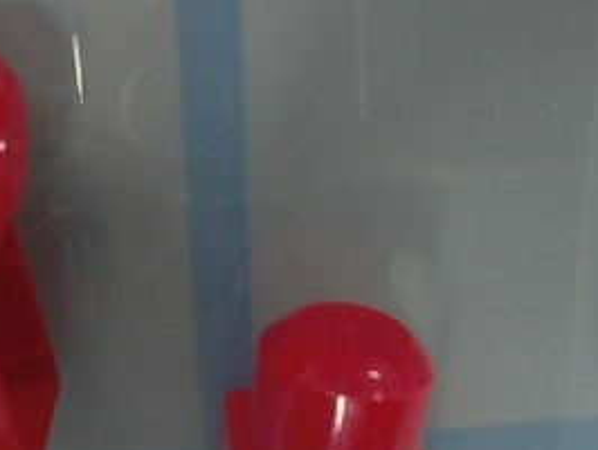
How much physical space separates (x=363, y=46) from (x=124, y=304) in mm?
58

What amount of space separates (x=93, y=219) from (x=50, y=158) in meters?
0.012

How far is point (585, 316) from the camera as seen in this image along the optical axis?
187 millimetres

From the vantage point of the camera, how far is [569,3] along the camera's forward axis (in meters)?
0.165

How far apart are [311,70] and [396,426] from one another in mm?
56

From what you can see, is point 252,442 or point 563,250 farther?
point 563,250

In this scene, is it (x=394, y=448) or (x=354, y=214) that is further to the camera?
(x=354, y=214)

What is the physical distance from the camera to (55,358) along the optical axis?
165mm

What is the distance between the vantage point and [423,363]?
159 mm

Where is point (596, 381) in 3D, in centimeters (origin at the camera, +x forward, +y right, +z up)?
(19.2, 5.4, -2.8)

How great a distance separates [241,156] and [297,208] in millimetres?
13

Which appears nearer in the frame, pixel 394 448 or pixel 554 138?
pixel 394 448

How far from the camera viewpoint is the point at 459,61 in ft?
0.544

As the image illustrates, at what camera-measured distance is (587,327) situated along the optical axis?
18.8cm

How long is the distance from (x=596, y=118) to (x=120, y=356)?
8.9 centimetres

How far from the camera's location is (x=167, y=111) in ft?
0.531

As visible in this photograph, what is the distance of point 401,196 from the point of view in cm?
17.3

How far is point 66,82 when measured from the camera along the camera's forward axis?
6.21 inches

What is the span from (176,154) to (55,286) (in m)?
0.030

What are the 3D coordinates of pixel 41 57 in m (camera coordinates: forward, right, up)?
(0.156, -0.039, 0.025)

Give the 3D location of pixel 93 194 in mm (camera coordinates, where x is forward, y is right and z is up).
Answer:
(165, -33, 5)
